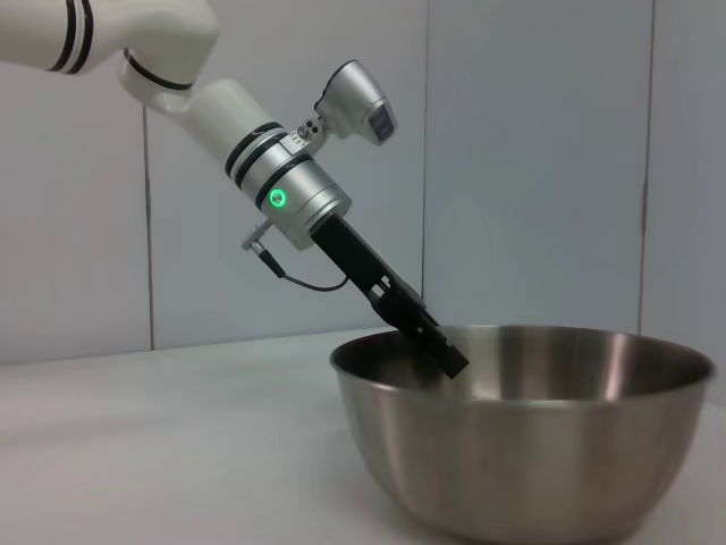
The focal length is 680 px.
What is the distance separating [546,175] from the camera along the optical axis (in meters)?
0.801

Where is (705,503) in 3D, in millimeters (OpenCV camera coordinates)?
(203, 139, 420)

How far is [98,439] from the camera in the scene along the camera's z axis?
0.540 metres

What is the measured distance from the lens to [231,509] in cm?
42.1

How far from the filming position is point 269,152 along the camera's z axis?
1.693ft

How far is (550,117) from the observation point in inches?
31.08

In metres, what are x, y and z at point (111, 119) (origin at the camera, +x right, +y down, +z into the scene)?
(-0.296, -0.176, 0.792)

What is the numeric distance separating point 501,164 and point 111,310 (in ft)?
1.663

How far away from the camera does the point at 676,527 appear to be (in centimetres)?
39.0

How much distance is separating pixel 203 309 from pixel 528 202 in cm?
42.3

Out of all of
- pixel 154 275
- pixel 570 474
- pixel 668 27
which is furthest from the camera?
pixel 154 275

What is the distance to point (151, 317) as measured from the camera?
83.7 cm

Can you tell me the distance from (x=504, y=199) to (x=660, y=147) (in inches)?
9.15

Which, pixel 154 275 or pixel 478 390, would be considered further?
pixel 154 275

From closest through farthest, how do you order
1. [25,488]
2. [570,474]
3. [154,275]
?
[570,474]
[25,488]
[154,275]

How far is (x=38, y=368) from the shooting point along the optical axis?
757 millimetres

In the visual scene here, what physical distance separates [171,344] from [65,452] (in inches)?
13.39

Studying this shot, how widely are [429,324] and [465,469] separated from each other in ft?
0.527

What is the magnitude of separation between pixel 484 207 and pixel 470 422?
23.83 inches

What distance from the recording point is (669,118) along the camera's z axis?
2.147 feet

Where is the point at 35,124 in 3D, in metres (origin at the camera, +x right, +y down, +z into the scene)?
(-0.364, -0.163, 0.755)

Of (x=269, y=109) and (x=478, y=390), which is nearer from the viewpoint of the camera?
(x=478, y=390)
